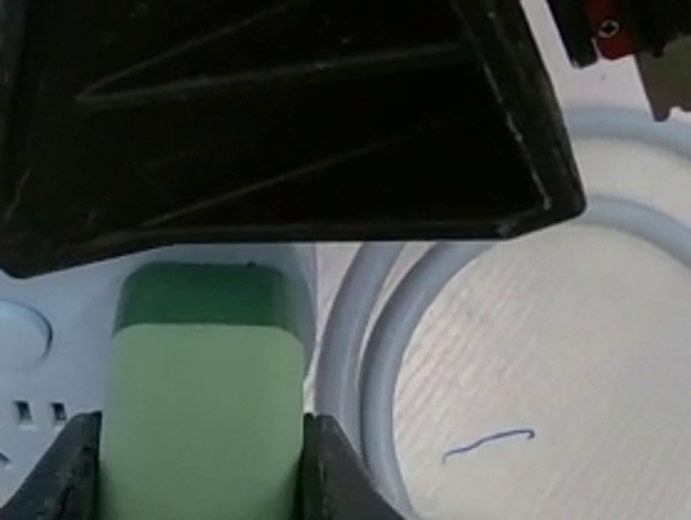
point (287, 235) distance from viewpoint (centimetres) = 11.5
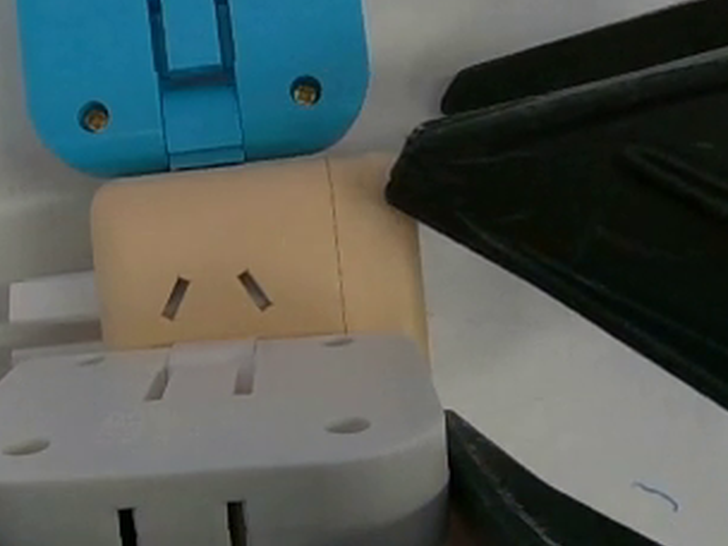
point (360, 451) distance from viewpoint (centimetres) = 11.2
